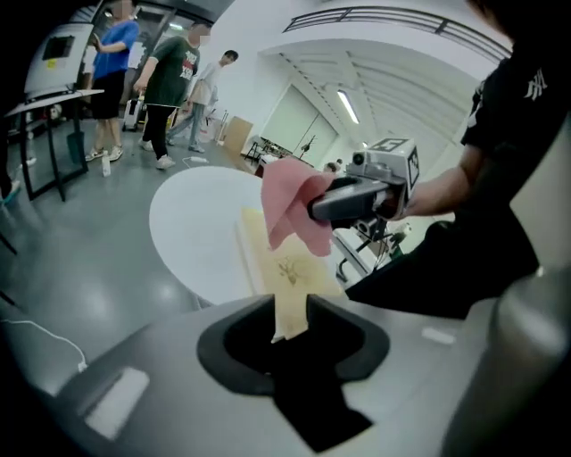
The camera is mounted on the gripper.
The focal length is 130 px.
Query: So how far away from us is point (351, 129) in this picture in m?
Result: 4.42
Query: What's the range from the camera to point (252, 115) in m?
Result: 3.00
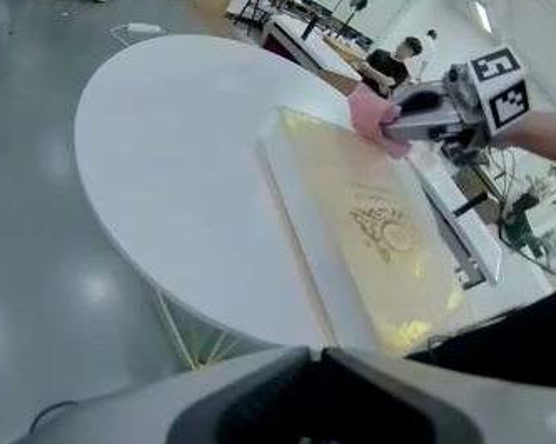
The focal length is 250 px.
Query: So how far away from us is the book @ (371, 236) in this picture in m?
Result: 0.20
Query: What's the range from the camera to point (262, 20) in m?
Result: 3.33
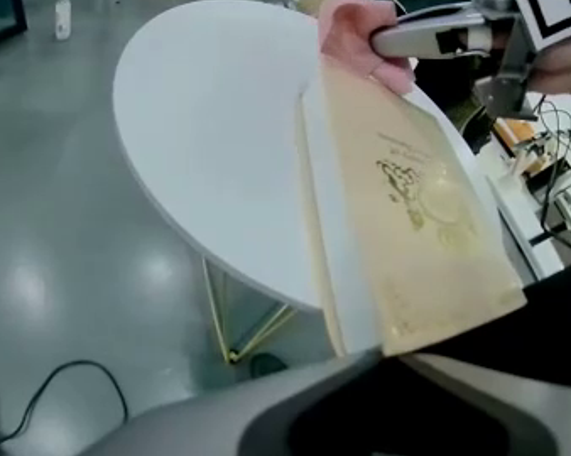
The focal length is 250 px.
Query: So how far away from us is point (176, 269) in this picture in m?
Result: 0.86
Query: What's the range from the camera to point (478, 9) in m?
Result: 0.13
